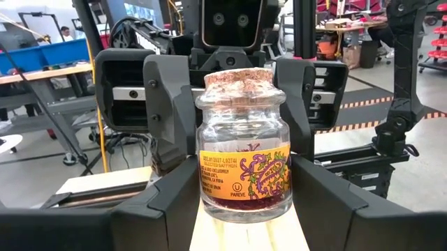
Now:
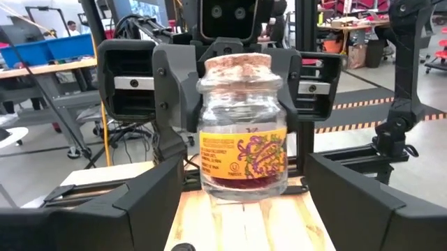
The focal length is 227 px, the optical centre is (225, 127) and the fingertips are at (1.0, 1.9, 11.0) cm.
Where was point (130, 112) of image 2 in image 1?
[130, 123]
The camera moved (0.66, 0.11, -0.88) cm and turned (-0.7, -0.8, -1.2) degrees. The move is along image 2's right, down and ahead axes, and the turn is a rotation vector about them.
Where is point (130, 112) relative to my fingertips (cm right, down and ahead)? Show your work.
In image 1: (130, 123)
Lens distortion: small
With the camera's turn undone = (130, 123) rotated by (0.7, 0.8, 1.2) degrees = (134, 118)
Parallax in y = 118 − 112 = 6 px, too small to triangulate
Depth ≈ 18.2 cm
Right of the camera = (x − centre x) × depth / focal length = (130 − 225) × 18.2 / 227 = -7.6 cm
Down from the camera = (y − centre y) × depth / focal length = (112 − 127) × 18.2 / 227 = -1.2 cm
From the fingertips = (right, down, depth) − fingertips = (-7.6, -1.2, 18.2) − (1.0, 1.9, 11.0) = (-8.6, -3.1, 7.2) cm
Between the fingers? no
